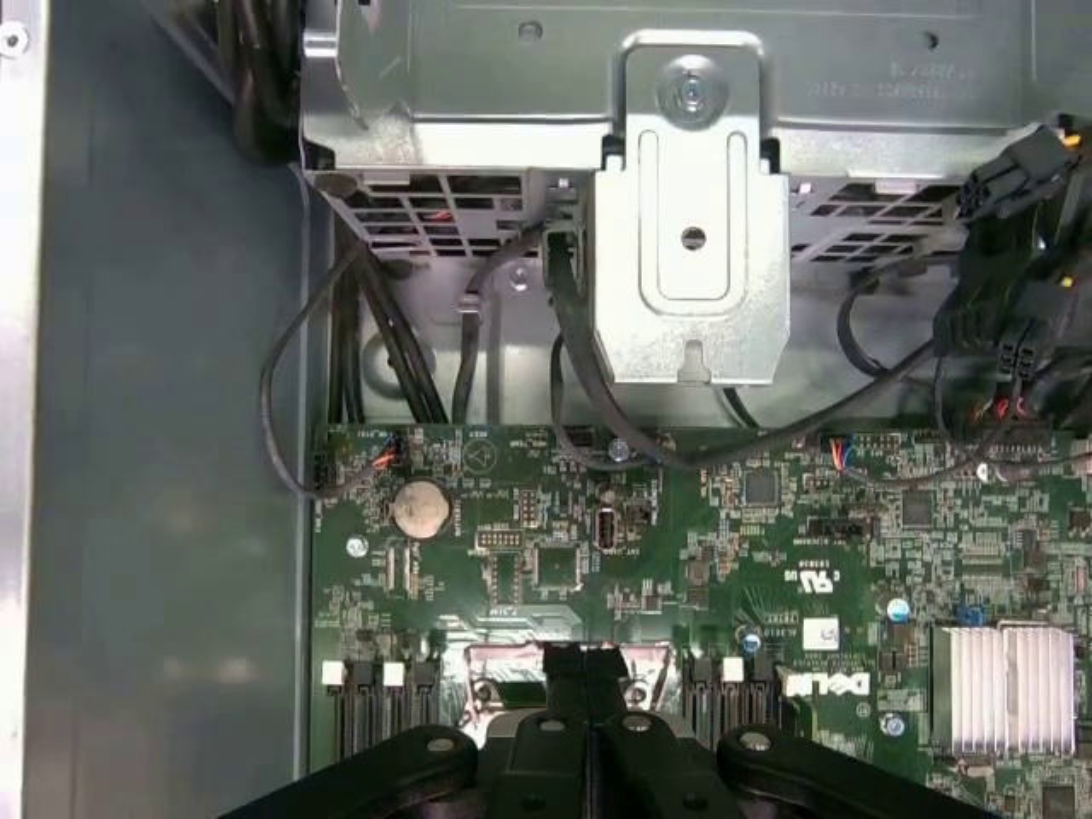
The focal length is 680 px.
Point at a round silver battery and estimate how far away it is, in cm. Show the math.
Location: (422, 502)
Edge pixels: (400, 529), (441, 488)
Apparent size = sqrt((441 - 400)^2 + (529 - 488)^2) = 58 px
Actual size ≈ 2.1 cm
Distance from the camera = focal length * actual size / apparent size = 680 * 2.1 / 58 = 24.6 cm
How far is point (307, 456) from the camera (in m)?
0.242
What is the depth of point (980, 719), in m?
0.238
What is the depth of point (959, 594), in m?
0.247
